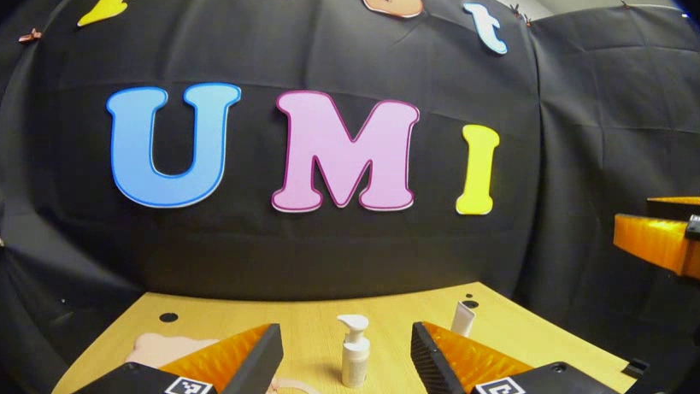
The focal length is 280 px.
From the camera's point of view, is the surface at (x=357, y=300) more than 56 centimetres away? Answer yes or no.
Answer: Yes.
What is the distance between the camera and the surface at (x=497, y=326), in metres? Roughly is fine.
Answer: 0.56
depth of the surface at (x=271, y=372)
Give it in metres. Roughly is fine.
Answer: 0.11
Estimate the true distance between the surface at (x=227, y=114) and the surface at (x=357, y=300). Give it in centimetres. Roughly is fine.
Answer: 66
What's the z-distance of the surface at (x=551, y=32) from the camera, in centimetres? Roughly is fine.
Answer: 74
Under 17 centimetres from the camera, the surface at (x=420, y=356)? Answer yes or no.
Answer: Yes.
